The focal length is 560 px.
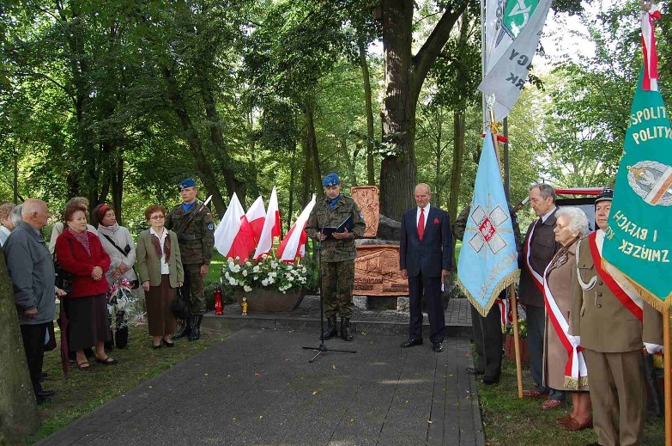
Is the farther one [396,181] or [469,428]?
[396,181]

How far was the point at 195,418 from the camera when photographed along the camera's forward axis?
4647 millimetres

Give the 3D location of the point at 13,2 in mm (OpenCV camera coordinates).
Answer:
(-3738, -2555, 6357)

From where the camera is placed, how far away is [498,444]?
4.19m

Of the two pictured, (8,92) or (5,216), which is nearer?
(5,216)

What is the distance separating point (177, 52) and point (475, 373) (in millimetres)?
13249

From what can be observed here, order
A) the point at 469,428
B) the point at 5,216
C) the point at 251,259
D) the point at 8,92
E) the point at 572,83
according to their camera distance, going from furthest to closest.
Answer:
1. the point at 572,83
2. the point at 251,259
3. the point at 8,92
4. the point at 5,216
5. the point at 469,428

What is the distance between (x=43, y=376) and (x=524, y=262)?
514 centimetres

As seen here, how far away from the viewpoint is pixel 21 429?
420 centimetres

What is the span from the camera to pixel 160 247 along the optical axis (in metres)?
7.07

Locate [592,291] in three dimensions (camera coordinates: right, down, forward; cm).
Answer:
(178, 48, 388)

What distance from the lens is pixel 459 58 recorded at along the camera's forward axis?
47.5ft

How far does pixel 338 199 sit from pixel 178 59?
35.6 ft

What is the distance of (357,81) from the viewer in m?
26.3

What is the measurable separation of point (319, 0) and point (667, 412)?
1168 cm

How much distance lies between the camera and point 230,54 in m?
17.2

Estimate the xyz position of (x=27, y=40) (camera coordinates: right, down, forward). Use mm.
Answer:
(-9821, -5784, 17466)

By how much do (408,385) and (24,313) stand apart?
11.9ft

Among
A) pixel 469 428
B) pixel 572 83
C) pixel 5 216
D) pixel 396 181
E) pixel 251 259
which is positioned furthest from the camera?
pixel 572 83

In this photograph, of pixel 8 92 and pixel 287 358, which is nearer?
pixel 287 358

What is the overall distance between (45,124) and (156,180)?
15.3ft

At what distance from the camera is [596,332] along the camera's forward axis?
12.4 feet

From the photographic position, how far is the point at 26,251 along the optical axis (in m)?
4.85
